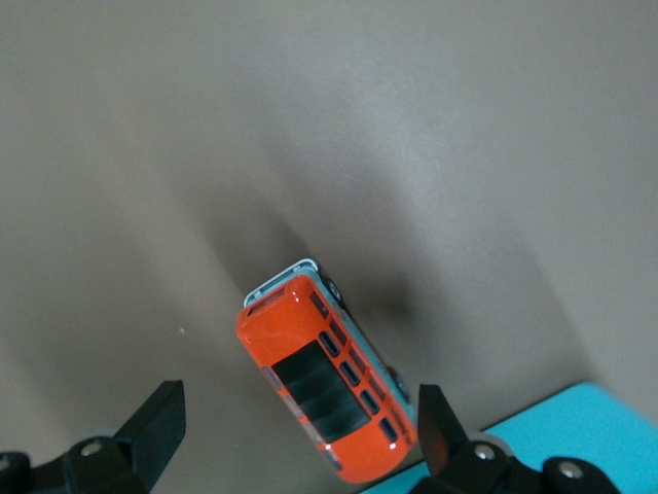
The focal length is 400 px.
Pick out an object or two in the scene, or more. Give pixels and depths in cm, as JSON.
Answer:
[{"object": "bus", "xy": [329, 391], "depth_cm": 19.2}]

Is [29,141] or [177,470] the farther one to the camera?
[177,470]

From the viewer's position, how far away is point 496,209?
0.228 metres

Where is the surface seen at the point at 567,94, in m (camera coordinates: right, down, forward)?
(0.128, -0.084, 0.214)

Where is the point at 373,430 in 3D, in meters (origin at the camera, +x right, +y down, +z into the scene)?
(0.021, 0.089, 0.193)

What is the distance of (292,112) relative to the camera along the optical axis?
0.741 ft

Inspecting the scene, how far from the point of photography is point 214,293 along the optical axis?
24.8 centimetres

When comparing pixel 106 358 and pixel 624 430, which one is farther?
pixel 106 358

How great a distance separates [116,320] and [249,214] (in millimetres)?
113

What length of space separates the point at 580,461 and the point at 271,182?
190mm

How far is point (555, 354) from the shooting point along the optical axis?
24.0 centimetres

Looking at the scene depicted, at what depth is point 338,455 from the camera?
0.197 metres

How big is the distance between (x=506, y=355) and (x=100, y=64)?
11.67 inches

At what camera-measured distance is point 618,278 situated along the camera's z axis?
23.0cm

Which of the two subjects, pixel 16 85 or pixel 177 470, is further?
pixel 177 470

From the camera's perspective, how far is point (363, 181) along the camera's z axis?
23.0 cm

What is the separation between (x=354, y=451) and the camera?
195mm

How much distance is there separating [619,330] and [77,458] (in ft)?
0.893
